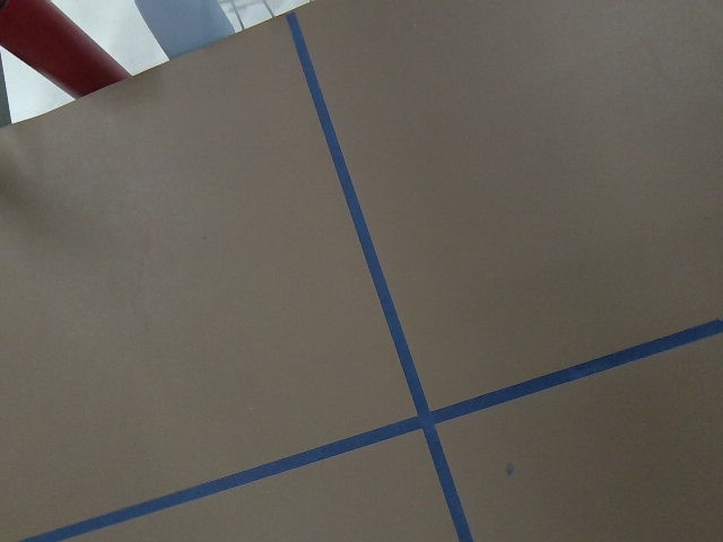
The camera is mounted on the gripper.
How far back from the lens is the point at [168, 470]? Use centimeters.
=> About 44 cm.
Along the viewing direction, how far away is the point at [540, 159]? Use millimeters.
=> The depth is 439 mm.
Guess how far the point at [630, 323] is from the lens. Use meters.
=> Around 0.40 m.
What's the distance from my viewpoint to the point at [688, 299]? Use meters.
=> Looks like 0.40 m.
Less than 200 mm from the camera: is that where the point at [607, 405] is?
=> no
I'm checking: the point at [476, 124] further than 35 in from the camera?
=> no
